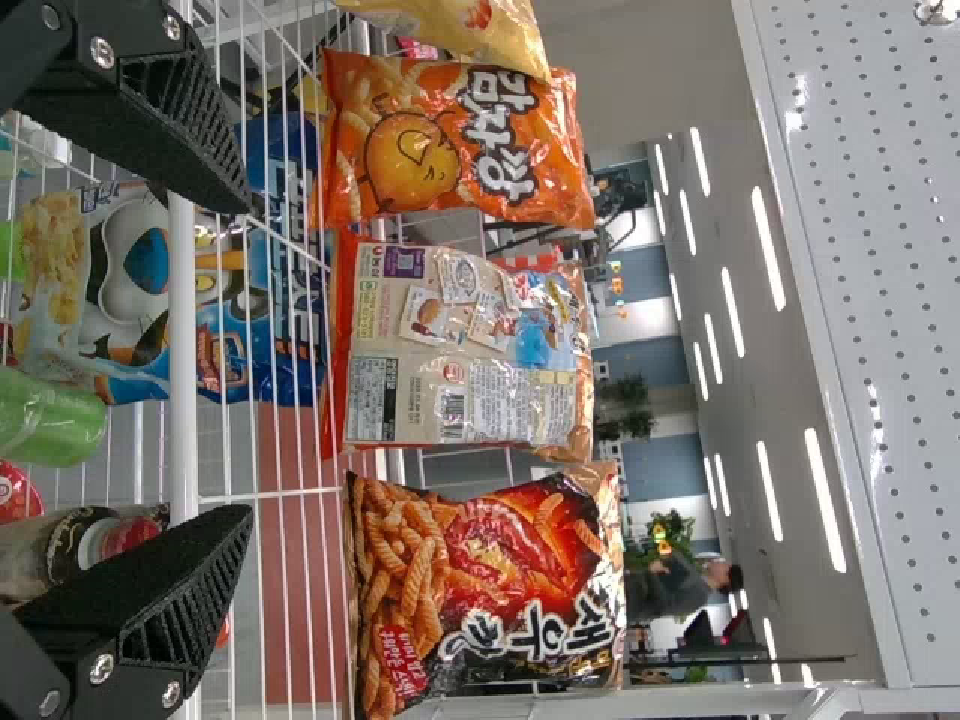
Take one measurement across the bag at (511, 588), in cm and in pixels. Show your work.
Actual size ≈ 19.9 cm
Endpoints: (349, 597), (622, 583)
Size in pixels = √((622 - 349)² + (597 - 583)²) = 273 px
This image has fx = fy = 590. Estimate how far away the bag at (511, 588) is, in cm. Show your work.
Depth = focal length · actual size / size in pixels = 590 · 19.9 / 273 = 43.0 cm
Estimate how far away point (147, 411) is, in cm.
59.0
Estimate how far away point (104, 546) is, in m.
0.401
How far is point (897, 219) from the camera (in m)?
0.438
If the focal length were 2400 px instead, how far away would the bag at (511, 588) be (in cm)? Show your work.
Depth = focal length · actual size / size in pixels = 2400 · 19.9 / 273 = 174.9 cm
